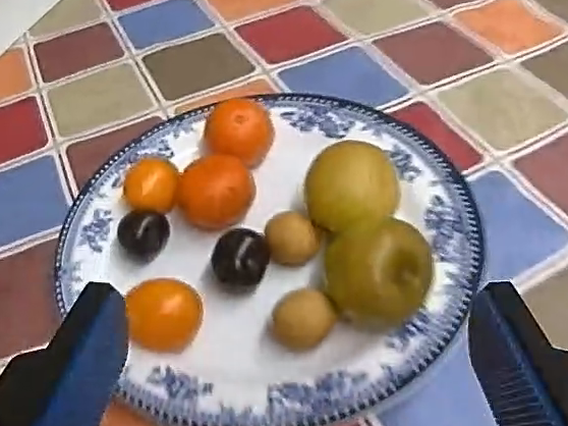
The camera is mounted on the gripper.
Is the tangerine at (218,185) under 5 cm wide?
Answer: Yes
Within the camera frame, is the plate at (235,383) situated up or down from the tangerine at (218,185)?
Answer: down
